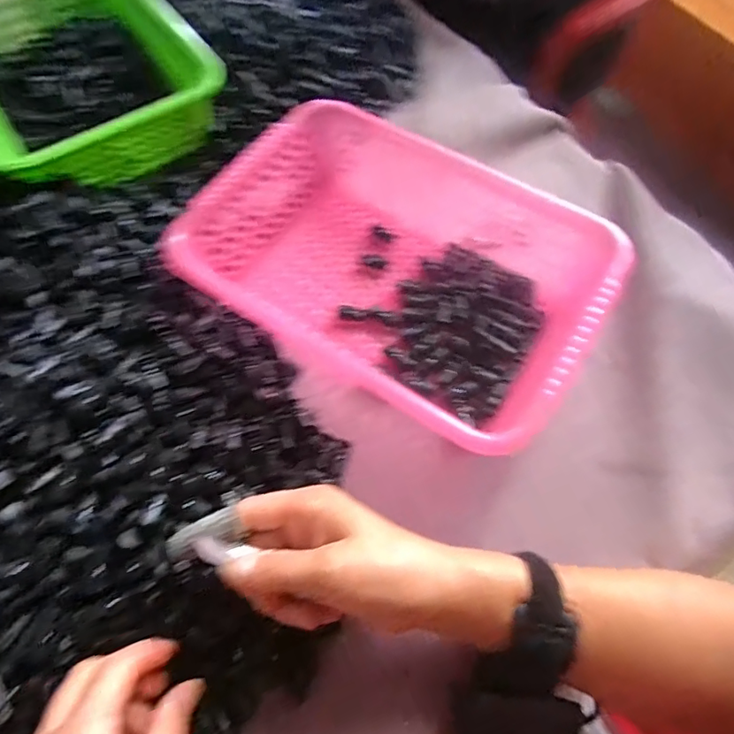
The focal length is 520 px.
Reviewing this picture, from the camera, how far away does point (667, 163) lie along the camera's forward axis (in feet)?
3.767

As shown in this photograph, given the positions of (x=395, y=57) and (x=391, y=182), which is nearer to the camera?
(x=391, y=182)

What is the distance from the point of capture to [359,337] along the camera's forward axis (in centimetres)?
44.5

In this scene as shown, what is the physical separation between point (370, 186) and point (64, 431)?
33.3 centimetres

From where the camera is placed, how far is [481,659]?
30.5 cm

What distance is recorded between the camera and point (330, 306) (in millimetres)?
464

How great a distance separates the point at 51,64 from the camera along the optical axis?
0.579 meters

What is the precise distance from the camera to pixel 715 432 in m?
0.401

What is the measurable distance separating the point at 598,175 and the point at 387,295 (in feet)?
0.840

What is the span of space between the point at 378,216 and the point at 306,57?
194 millimetres

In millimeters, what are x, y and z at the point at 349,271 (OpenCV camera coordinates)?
(-16, -87, 481)

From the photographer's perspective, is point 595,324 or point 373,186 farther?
point 373,186

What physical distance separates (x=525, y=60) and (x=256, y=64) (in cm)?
58.5

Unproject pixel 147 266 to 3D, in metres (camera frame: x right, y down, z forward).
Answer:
(-0.180, -0.082, 0.429)

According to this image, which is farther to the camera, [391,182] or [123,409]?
[391,182]

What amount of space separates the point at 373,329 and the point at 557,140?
307mm

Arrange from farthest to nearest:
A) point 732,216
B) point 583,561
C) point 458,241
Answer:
point 732,216 → point 458,241 → point 583,561

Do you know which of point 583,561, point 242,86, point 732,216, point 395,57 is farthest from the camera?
point 732,216

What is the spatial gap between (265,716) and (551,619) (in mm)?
182

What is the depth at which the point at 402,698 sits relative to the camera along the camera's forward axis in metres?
0.319

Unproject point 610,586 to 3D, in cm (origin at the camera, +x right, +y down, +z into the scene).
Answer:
(13.9, 12.5, 29.9)

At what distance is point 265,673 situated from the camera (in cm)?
32.7

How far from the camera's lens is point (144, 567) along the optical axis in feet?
1.087
